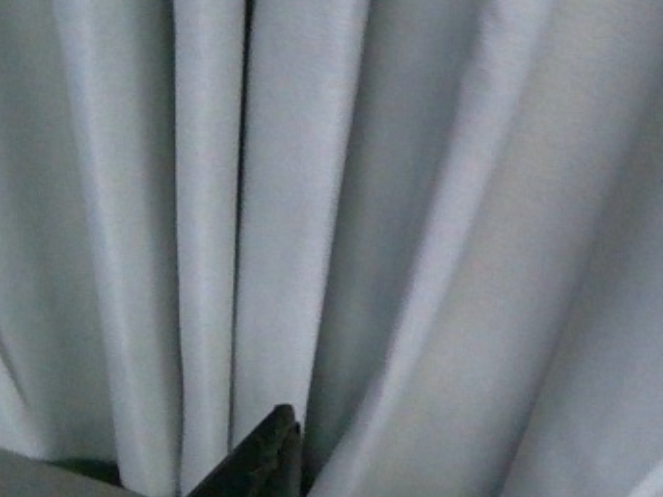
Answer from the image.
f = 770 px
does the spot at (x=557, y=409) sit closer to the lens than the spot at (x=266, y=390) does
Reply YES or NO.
YES
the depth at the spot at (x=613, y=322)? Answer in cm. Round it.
29 cm
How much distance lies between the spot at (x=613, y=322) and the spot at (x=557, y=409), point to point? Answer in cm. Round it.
6 cm
